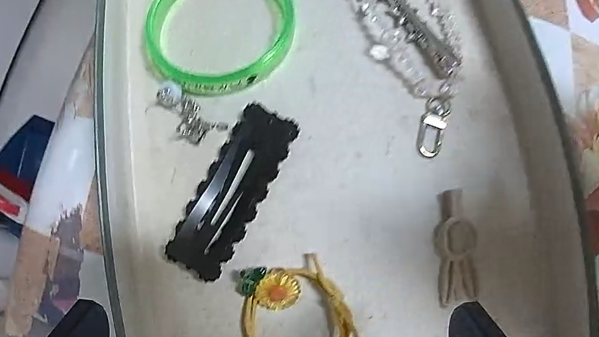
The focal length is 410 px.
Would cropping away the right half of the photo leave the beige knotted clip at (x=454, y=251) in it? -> no
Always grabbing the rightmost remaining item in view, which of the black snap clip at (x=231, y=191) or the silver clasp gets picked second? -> the black snap clip
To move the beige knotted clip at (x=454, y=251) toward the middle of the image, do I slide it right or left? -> left
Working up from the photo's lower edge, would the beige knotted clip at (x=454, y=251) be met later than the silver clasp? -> no
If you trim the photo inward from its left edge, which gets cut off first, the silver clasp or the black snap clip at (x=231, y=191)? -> the black snap clip
